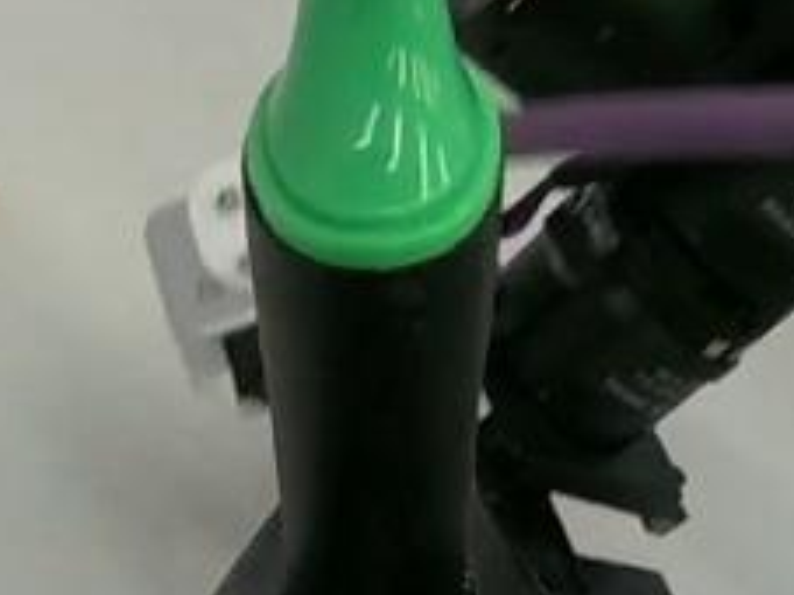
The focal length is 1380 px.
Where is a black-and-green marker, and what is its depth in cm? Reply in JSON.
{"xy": [376, 138], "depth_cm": 8.0}
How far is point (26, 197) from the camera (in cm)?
56.2
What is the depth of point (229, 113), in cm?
65.0
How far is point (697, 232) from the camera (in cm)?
30.8
